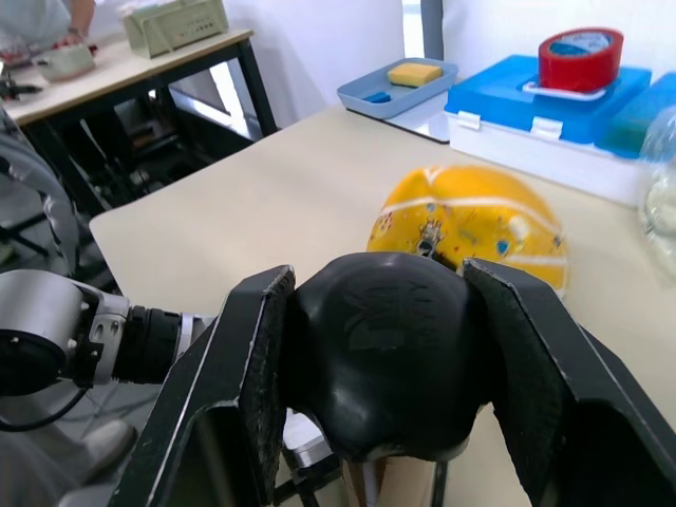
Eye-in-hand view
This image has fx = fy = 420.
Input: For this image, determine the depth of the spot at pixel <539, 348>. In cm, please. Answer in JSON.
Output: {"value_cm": 6.4}
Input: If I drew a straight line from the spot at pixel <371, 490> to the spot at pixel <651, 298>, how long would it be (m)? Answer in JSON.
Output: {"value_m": 0.422}
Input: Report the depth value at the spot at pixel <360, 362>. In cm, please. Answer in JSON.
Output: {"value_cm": 7.3}
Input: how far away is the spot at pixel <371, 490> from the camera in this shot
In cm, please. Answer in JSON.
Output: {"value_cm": 9.0}
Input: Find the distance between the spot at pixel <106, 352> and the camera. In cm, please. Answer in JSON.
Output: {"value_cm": 29.9}
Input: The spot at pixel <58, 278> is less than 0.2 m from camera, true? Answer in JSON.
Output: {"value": false}
